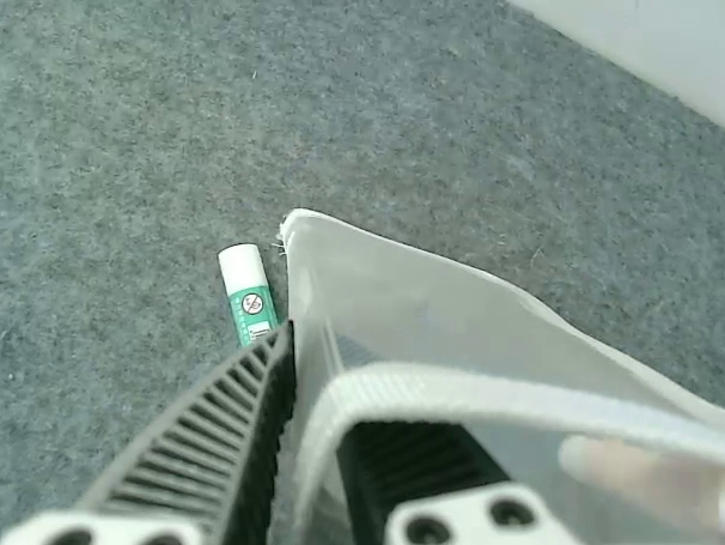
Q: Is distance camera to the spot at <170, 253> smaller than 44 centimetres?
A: yes
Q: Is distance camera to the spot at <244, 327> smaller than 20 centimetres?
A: no
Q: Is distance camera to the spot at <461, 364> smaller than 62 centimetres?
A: yes
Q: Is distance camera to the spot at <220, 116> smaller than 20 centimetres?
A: no
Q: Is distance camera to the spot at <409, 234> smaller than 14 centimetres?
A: no
